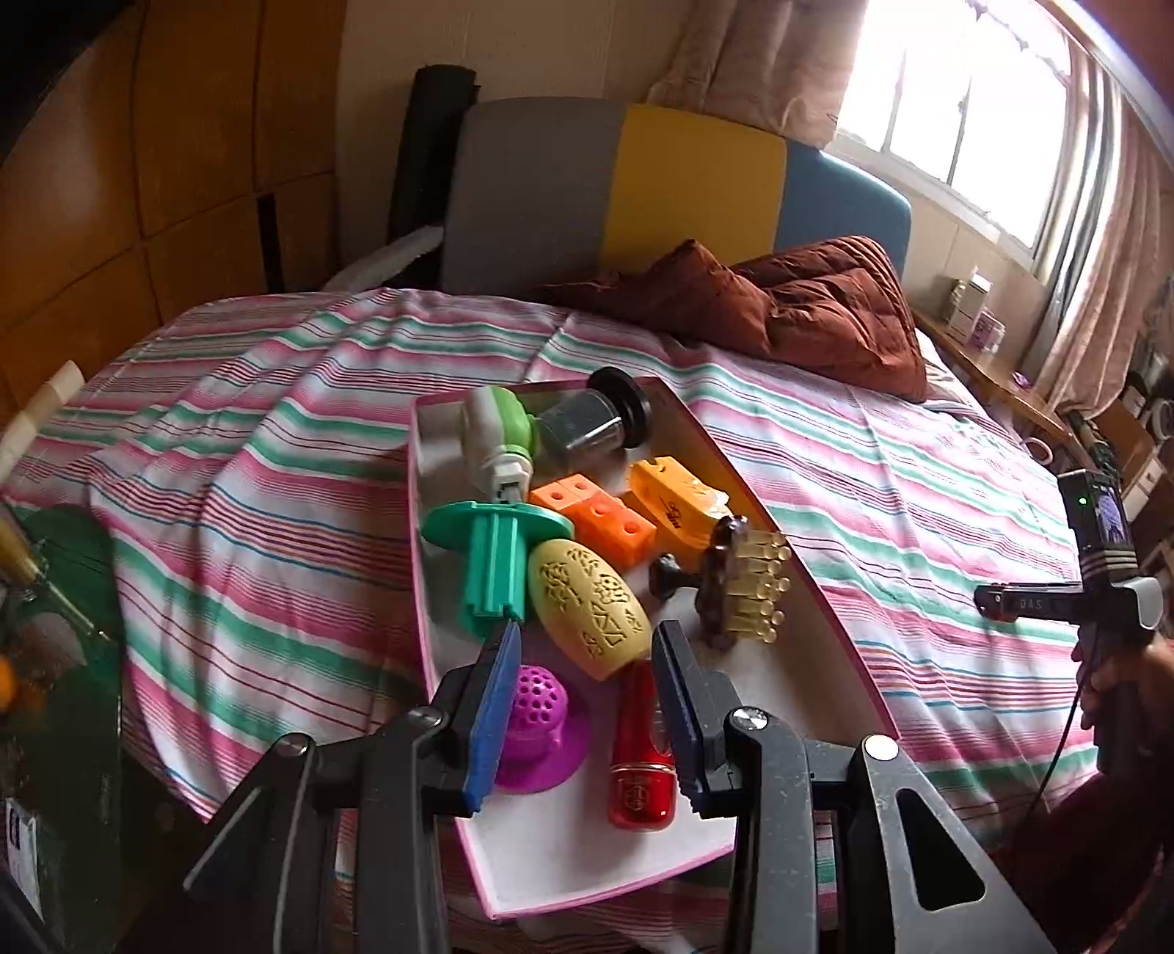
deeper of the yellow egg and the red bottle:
the yellow egg
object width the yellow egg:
41mm
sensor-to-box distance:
210mm
